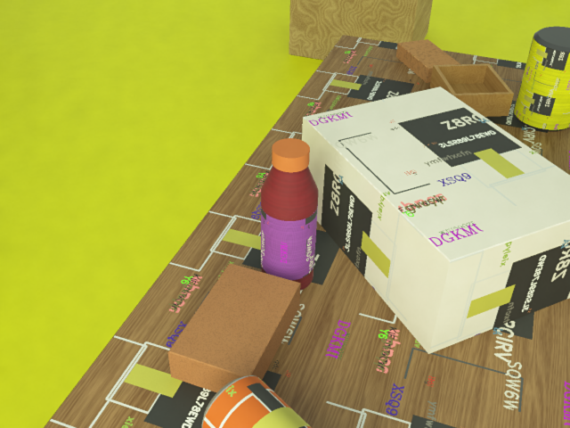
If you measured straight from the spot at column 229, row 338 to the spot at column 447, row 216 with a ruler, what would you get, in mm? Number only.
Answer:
192
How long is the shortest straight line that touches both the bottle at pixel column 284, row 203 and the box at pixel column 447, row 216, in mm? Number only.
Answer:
38
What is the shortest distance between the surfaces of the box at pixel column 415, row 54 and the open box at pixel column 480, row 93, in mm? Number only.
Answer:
10
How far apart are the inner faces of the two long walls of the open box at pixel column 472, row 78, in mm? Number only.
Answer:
70
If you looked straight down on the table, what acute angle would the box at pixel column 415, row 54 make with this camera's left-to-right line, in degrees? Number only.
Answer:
71
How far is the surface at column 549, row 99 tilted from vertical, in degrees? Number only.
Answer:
0
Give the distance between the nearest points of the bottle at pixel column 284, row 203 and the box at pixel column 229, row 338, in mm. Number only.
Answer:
12
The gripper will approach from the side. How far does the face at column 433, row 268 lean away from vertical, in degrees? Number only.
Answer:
0
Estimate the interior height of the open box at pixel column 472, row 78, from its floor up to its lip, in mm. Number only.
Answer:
27
